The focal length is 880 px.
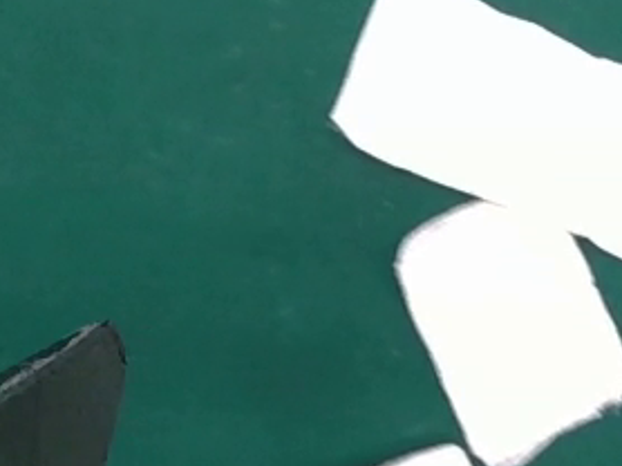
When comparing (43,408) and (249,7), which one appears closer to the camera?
(43,408)

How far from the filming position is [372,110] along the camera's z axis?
23.9 cm

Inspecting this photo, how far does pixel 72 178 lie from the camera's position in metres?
0.24

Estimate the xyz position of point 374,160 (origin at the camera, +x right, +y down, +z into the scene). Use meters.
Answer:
(0.018, -0.020, 0.240)

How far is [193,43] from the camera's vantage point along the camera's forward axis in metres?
0.24

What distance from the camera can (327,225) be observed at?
240 mm

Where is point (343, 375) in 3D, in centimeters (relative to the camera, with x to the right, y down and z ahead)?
(0.9, 3.8, 23.9)

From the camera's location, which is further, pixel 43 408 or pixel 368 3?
pixel 368 3

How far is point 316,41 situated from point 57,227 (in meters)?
0.09

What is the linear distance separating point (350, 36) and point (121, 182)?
2.89 inches

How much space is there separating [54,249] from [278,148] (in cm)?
6.5

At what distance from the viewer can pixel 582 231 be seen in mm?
237

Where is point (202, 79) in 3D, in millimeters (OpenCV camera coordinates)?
(-29, -42, 243)

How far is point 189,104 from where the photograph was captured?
242 mm

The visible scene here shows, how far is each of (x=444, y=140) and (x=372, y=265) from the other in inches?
1.56

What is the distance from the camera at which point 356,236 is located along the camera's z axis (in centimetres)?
24.0

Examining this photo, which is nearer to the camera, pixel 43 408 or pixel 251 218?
pixel 43 408

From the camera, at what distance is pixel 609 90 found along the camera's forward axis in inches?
9.34

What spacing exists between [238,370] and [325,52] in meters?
0.09

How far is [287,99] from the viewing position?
241mm

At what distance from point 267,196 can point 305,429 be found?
0.208 ft
